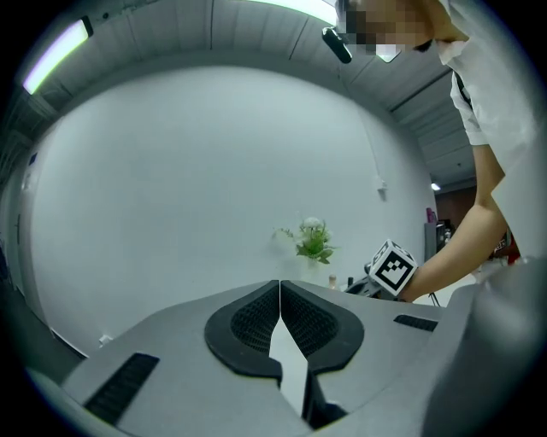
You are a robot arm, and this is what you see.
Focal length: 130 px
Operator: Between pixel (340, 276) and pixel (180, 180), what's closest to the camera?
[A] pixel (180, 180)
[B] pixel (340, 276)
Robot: A
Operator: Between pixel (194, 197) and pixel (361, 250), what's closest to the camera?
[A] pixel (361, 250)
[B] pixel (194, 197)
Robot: B
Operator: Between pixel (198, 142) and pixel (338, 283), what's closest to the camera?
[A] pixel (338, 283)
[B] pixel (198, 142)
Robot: B
